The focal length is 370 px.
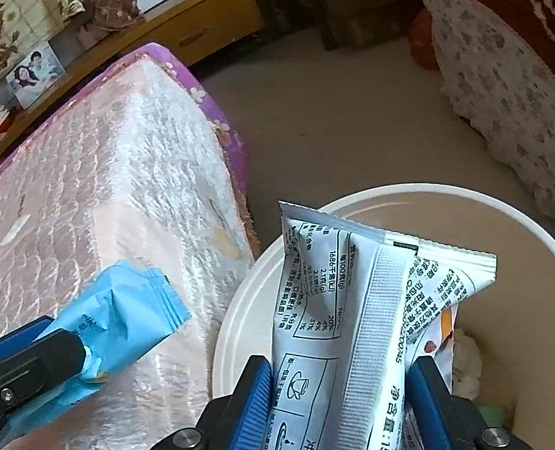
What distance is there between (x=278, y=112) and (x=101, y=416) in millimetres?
1071

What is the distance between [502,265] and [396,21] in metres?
1.17

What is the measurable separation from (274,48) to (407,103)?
0.80 m

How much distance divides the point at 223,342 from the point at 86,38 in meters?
1.65

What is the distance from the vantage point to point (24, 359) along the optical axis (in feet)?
0.35

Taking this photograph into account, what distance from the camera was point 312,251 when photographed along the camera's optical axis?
12.2 centimetres

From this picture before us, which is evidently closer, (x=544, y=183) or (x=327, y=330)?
(x=327, y=330)

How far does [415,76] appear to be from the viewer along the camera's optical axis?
98.4 centimetres

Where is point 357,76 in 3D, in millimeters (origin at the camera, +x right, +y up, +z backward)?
(235, 476, -1097)

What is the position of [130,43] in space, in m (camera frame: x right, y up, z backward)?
(-0.563, 0.677, -1.200)

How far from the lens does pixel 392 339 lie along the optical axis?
85mm

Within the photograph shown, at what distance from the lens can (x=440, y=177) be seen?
2.394 ft

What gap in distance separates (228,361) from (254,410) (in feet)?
0.59

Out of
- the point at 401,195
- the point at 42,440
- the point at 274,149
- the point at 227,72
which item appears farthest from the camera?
the point at 227,72

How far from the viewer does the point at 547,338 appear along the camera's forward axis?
0.701 ft

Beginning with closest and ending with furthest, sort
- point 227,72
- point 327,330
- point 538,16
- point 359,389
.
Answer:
point 359,389 < point 327,330 < point 538,16 < point 227,72

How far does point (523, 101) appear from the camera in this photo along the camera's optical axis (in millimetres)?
458

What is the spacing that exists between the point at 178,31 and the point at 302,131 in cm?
67.3

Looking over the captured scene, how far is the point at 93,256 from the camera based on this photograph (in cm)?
25.2

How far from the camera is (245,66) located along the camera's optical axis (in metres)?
1.47

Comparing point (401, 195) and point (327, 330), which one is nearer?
point (327, 330)

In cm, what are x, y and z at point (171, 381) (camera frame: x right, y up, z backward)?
(-7.2, -9.9, -22.2)

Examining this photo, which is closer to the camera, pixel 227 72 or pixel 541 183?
pixel 541 183
